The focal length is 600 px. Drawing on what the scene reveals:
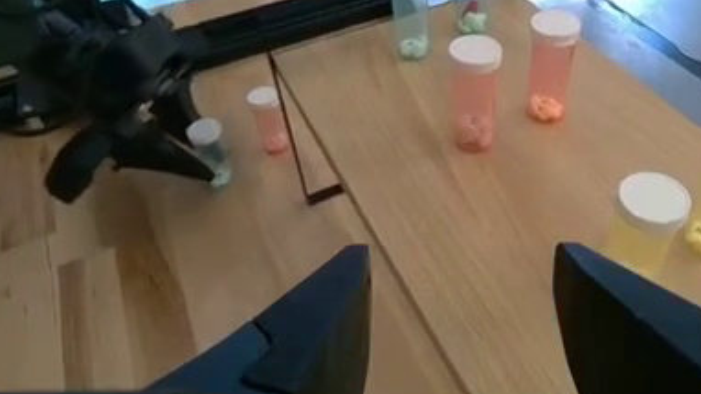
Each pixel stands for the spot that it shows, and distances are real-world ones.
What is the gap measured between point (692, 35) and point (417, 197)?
7.460 feet

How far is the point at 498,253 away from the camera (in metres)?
0.28

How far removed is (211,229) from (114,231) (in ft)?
0.28

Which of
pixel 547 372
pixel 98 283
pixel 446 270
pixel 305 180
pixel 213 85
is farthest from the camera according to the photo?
pixel 213 85

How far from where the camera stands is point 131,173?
0.58 meters

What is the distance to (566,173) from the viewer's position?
312 mm

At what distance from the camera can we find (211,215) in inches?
20.84

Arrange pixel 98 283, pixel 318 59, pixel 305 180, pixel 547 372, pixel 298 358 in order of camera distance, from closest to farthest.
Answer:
pixel 298 358
pixel 547 372
pixel 318 59
pixel 98 283
pixel 305 180

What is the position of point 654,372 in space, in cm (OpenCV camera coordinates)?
(3.6, 2.1, 6.8)

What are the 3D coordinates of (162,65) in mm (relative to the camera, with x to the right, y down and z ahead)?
(-151, -107, 494)

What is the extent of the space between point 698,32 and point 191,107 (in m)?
2.22

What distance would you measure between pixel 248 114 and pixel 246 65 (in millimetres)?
93

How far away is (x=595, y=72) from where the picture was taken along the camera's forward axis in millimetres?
368

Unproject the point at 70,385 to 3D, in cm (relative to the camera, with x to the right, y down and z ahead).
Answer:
(-18.8, 12.8, 43.1)

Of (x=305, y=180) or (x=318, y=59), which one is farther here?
(x=305, y=180)

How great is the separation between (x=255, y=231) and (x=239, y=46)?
0.916 ft

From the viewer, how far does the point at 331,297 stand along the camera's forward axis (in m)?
0.08

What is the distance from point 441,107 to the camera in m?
0.36

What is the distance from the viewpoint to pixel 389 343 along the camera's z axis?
420mm

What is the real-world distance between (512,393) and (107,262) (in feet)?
1.24

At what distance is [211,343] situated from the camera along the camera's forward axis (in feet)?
1.44

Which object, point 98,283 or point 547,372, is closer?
point 547,372

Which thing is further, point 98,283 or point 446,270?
point 98,283
